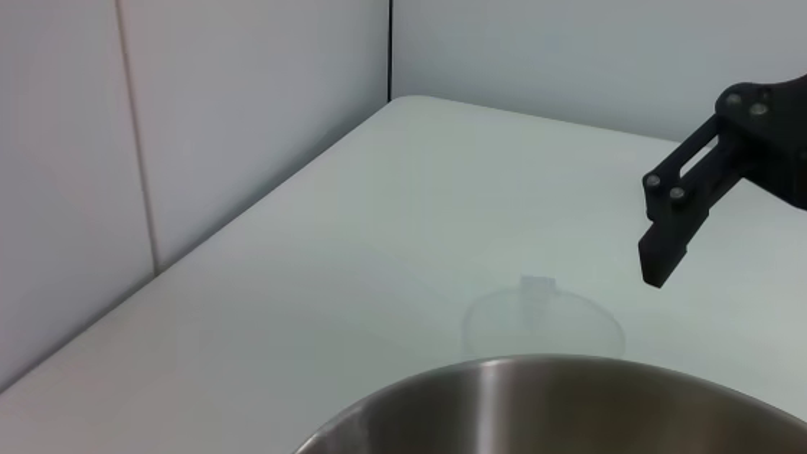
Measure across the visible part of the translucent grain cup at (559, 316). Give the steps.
Physical span ≈ 8.9 cm
Endpoints: (464, 318), (611, 316)
Apparent span = √((611 - 464)² + (318 - 316)²) = 147 px
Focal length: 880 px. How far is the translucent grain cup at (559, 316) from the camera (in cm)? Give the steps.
Distance from the camera = focal length · physical span / apparent span = 880 · 8.9 / 147 = 53.3 cm
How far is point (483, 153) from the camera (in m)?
0.715
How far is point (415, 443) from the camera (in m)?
0.326
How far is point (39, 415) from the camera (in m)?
0.431
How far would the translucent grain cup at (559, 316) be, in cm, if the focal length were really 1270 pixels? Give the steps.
Distance from the camera = focal length · physical span / apparent span = 1270 · 8.9 / 147 = 76.9 cm
